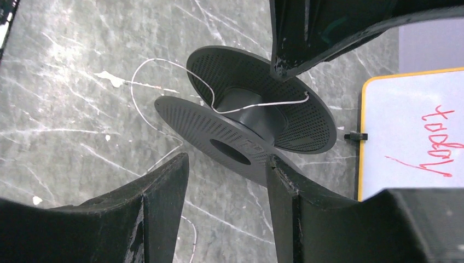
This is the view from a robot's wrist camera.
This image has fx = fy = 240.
1. Is the gap between the gripper fingertips and the black two-flanged spool near <239, 136> larger than 84 mm, measured in a straight line? (yes/no)
No.
2. To place the flange near <234, 70> at the black two-flanged spool near <239, 136>, would a person move it down or up in the picture?
Down.
